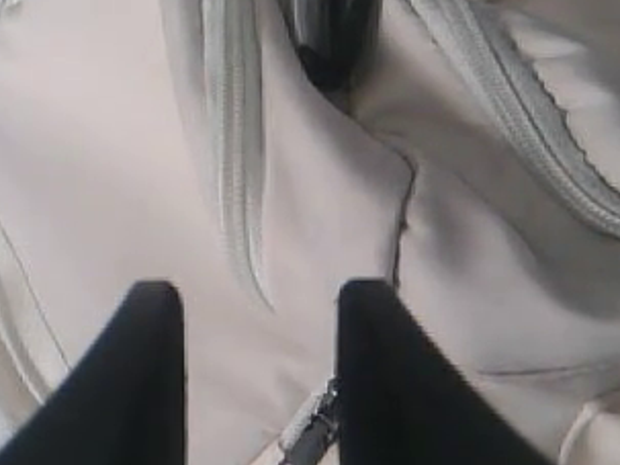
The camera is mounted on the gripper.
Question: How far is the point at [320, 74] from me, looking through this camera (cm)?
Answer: Roughly 26.7cm from the viewpoint.

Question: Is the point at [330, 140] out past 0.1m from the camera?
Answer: Yes

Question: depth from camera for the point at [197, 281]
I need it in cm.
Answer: Looks like 33.8cm.

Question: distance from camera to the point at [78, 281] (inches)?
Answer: About 14.2in.

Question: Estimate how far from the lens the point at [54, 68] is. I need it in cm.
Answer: Estimated at 35.3cm.

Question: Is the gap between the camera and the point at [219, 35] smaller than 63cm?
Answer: Yes

